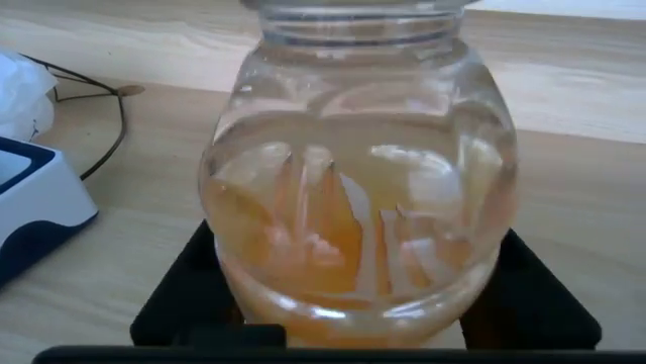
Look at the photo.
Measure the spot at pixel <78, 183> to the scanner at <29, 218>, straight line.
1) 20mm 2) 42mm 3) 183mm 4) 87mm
2
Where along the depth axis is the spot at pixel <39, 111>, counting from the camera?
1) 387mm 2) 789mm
1
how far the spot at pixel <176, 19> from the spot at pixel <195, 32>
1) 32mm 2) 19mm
1
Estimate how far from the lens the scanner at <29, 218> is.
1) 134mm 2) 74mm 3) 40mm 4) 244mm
4
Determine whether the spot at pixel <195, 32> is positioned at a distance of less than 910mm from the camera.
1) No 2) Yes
2
